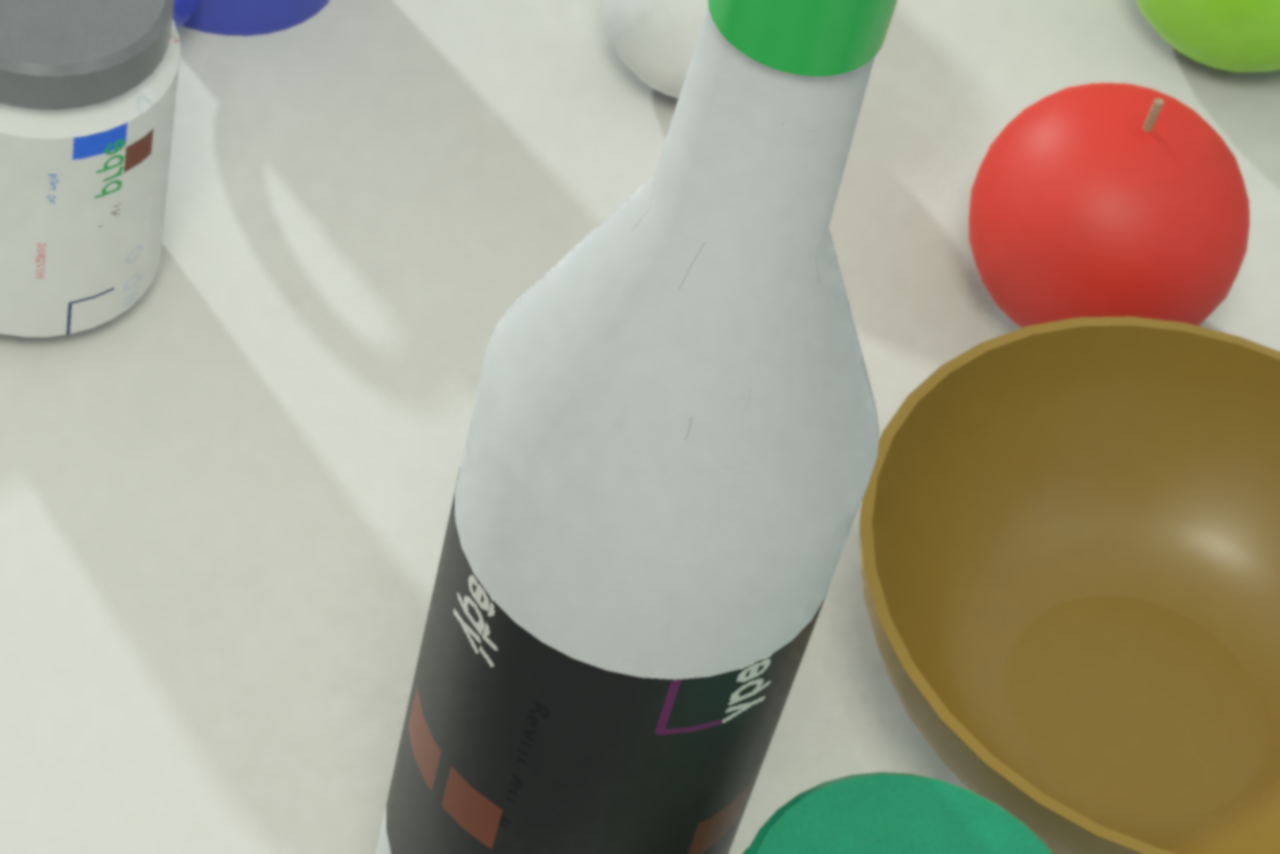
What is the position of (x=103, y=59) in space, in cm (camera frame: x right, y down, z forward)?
(-12.8, -8.8, 73.1)

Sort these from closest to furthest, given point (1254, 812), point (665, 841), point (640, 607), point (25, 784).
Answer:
point (640, 607)
point (665, 841)
point (25, 784)
point (1254, 812)

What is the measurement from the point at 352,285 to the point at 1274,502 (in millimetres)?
254

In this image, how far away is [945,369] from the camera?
2.537 ft

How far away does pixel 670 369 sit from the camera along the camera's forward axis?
1.752ft

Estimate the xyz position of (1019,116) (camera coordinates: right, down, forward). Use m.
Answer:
(0.105, -0.086, 0.845)

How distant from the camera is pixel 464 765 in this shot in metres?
0.619

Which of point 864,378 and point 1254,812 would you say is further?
point 1254,812

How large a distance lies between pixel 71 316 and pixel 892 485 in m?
0.215

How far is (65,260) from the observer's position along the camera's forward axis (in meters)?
0.773

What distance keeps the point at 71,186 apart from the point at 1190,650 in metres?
0.309

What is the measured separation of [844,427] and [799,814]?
9.4 cm

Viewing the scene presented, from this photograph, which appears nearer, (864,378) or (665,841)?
(864,378)

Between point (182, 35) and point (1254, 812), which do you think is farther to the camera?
point (182, 35)

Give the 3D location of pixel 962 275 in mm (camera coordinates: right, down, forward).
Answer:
(92, -43, 878)

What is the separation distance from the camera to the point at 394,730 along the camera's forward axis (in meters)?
0.740

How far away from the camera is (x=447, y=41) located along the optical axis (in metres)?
0.902

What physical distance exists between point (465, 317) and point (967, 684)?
171 millimetres

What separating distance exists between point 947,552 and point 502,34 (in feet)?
0.742

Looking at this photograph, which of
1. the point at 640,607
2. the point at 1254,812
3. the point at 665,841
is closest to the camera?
the point at 640,607

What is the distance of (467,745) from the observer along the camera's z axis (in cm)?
61.4

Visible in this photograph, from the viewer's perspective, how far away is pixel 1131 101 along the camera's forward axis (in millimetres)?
833

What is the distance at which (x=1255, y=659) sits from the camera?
0.799 metres
